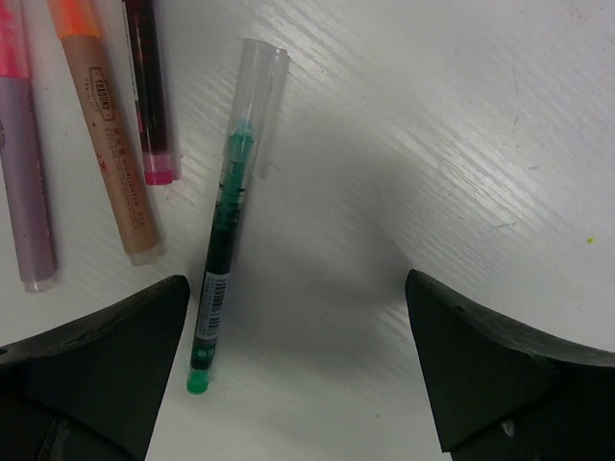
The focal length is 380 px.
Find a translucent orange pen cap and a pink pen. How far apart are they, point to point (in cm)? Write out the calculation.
Translucent orange pen cap: pixel (73, 16), depth ≈ 12.0 cm
Pink pen: pixel (20, 149), depth ≈ 13.3 cm
Offset in the image plane ≈ 4.8 cm
Depth offset = 13.3 − 12.0 = 1.3 cm
Straight-line distance = √(offset in the image plane² + depth offset²) = √(4.8² + 1.3²) = 5.0 cm
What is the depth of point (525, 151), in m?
0.13
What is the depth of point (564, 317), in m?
0.15
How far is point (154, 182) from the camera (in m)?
0.14
